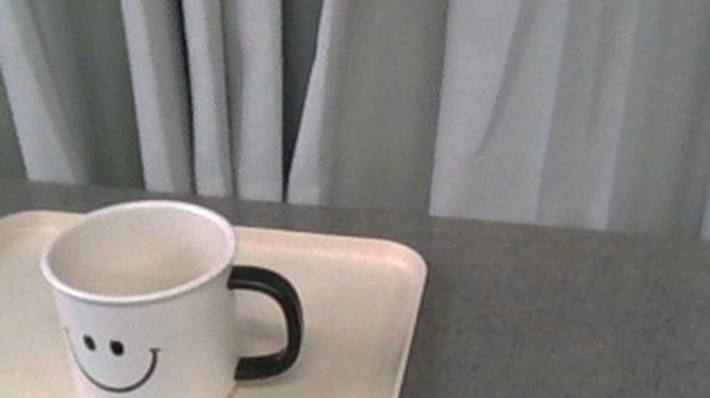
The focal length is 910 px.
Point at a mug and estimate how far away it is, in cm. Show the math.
Pixel: (142, 274)
Edges: (64, 339), (280, 276)
Size in the image = sqrt((280 - 64)**2 + (339 - 276)**2) = 225 px
Actual size ~ 10.8 cm
Depth = focal length * actual size / size in the image = 910 * 10.8 / 225 = 43.7 cm
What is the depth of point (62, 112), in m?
0.68
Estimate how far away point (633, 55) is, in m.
0.57
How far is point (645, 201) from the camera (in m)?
0.64
